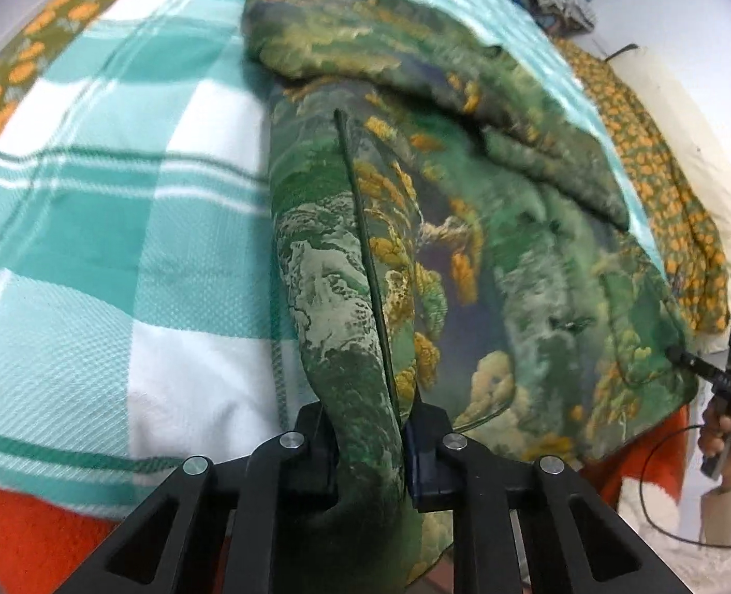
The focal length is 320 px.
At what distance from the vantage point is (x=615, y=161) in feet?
2.339

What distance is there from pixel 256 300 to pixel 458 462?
5.11 inches

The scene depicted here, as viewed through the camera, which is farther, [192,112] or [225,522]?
[192,112]

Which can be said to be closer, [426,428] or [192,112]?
[426,428]

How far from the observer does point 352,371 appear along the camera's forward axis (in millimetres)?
84

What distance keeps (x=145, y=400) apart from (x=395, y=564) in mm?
128

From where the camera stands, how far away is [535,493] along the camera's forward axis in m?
0.058

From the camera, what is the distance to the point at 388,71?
177mm

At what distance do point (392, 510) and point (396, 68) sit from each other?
24.1 cm

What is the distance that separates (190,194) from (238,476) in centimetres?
16.4

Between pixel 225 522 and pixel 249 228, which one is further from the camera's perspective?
pixel 249 228

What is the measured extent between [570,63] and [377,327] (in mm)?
1691

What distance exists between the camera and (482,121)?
231 millimetres

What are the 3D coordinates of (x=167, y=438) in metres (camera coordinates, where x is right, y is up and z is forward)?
(-0.094, -0.066, 0.120)

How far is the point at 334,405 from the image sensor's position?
8.1 cm

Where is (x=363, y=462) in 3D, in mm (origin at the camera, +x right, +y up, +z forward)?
(0, -42, 75)

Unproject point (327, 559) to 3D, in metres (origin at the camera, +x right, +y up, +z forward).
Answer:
(-0.010, -0.071, 0.066)

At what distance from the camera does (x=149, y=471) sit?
0.360ft

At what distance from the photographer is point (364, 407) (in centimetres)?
8.0

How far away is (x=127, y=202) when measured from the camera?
147mm

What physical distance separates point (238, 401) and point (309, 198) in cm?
9.9

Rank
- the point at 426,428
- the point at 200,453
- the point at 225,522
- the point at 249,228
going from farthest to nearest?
the point at 249,228 > the point at 200,453 > the point at 426,428 > the point at 225,522

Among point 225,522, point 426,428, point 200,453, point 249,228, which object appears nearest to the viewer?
point 225,522
